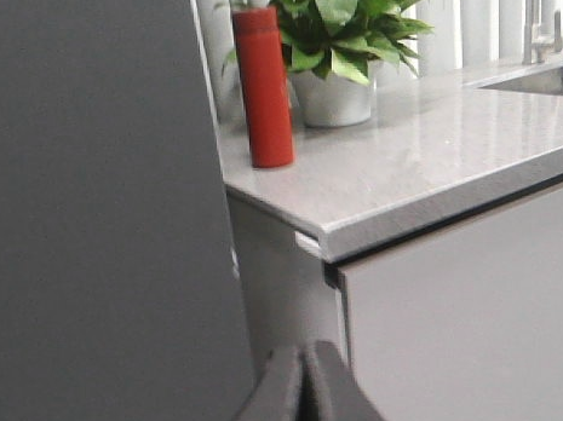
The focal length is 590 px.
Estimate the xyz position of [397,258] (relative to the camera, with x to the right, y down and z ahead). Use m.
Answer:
(0.152, 0.062, 0.766)

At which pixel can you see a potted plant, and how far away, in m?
[337,13], 1.005 m

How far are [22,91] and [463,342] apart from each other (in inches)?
27.28

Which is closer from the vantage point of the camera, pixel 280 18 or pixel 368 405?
pixel 368 405

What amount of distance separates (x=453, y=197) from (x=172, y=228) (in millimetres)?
410

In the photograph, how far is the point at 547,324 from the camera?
0.99 metres

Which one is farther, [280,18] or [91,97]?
[280,18]

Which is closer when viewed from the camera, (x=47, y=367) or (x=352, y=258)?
(x=47, y=367)

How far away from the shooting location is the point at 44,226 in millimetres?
493

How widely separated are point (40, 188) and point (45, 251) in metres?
0.05

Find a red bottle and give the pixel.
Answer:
(260, 87)

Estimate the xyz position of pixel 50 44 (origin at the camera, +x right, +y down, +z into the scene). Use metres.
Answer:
(-0.171, -0.123, 0.452)

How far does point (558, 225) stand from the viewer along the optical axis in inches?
36.76

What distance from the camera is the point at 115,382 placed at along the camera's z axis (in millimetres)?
559

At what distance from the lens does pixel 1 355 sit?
0.50m

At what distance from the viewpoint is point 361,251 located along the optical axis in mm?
768

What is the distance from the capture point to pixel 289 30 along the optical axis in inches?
42.27

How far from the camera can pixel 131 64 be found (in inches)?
19.30

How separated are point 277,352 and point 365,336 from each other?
69.1 cm
